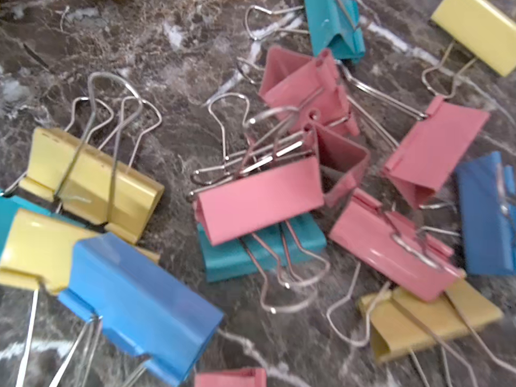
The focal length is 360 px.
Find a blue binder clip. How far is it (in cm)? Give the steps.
Pixel: (493, 228)
Edge pixels: (484, 156), (496, 275)
Size in the image = √((496 − 484)² + (275 − 156)²) = 120 px
Real size ≈ 5.1 cm
Distance = focal length × real size ÷ size in the image = 360 × 5.1 ÷ 120 = 15.3 cm
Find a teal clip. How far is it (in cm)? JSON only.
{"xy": [333, 23], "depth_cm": 17.3}
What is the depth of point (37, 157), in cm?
14.1
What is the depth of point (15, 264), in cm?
12.2
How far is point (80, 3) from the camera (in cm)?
18.2
